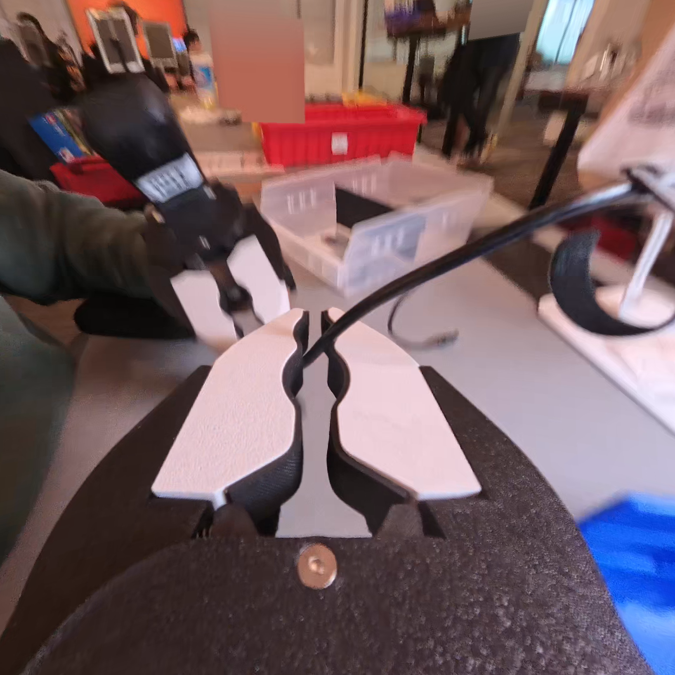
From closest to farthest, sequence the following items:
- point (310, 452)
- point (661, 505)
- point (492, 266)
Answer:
point (661, 505), point (310, 452), point (492, 266)

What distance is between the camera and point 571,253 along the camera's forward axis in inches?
6.41

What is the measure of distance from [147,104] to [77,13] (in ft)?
20.443

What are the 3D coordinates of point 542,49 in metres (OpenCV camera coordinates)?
(2.839, -4.032, 4.782)

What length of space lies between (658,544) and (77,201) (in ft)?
1.801

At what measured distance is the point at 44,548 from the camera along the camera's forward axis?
0.053 meters

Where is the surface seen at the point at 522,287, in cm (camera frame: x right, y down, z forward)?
(25.2, -6.9, 47.3)

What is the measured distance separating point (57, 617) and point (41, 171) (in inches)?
48.17

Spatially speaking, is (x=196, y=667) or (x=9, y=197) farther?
(x=9, y=197)

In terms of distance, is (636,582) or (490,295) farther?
(490,295)

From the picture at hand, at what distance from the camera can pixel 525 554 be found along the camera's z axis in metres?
0.057

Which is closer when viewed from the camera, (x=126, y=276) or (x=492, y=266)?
(x=126, y=276)

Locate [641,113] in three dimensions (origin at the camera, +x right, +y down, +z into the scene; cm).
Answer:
(27.9, -20.7, 32.2)

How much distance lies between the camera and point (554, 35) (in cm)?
469.6

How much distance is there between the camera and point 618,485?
0.880 ft

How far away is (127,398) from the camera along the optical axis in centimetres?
31.2

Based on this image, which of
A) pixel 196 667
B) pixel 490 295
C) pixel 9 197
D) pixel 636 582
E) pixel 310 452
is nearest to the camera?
pixel 196 667

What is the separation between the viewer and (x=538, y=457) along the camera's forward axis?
28.3 centimetres

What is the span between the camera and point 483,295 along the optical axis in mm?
456

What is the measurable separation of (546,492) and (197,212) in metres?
0.243

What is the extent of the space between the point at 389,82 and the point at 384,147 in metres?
4.983

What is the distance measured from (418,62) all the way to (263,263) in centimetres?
486.8

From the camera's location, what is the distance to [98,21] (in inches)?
81.20
